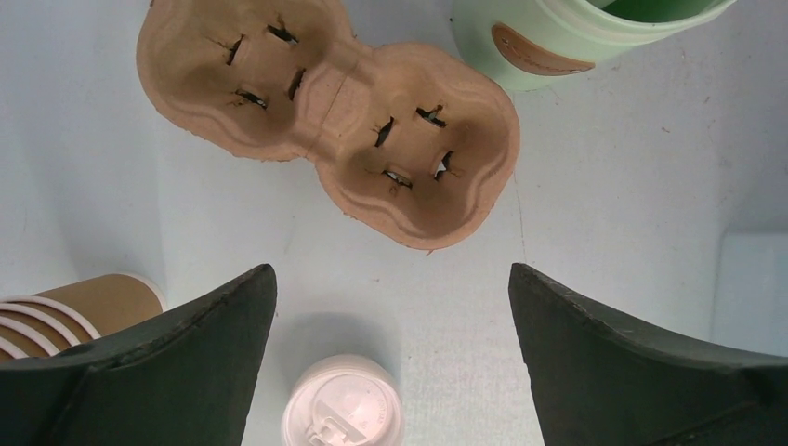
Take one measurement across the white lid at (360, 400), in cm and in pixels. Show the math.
Real size ≈ 8.2 cm
Edges: (291, 400), (399, 400)
Size in pixels = 399 - 291 = 108 px
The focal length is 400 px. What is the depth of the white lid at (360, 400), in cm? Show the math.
Distance from the camera = focal length × real size / size in pixels = 400 × 8.2 / 108 = 30.4 cm
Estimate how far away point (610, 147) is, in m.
0.308
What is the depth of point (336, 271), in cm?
32.2
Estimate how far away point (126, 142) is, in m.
0.301
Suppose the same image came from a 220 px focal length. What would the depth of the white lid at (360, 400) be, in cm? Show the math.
Distance from the camera = focal length × real size / size in pixels = 220 × 8.2 / 108 = 16.7 cm
